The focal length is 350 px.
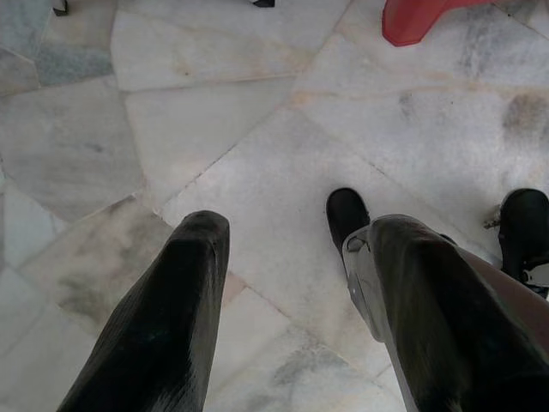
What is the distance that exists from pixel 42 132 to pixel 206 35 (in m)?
0.394

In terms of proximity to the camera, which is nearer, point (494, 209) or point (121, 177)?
point (494, 209)

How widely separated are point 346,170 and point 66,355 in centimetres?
72.0

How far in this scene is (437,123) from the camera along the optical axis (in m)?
0.616

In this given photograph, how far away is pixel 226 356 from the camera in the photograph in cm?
70.3

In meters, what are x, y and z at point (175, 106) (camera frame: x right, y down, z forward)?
(-0.197, -0.191, 0.666)

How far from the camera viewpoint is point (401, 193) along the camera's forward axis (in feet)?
2.073

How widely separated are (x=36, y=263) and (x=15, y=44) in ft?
1.490

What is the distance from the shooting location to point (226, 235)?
3.81 inches

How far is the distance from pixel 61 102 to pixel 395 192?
2.227 feet

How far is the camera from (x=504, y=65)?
23.57 inches

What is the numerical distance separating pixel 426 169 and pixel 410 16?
25.0 cm

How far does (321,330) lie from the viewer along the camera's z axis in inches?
26.23

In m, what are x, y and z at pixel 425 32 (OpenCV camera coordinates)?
(0.238, -0.286, 0.568)

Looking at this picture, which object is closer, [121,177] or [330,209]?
[330,209]

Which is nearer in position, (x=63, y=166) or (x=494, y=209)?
(x=494, y=209)

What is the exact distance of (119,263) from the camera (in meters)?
0.717

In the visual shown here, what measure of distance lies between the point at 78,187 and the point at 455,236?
738 millimetres

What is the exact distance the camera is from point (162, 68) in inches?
26.10

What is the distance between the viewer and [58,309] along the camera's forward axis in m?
0.754

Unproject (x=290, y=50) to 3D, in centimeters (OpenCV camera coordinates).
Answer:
(2.1, -28.3, 63.0)
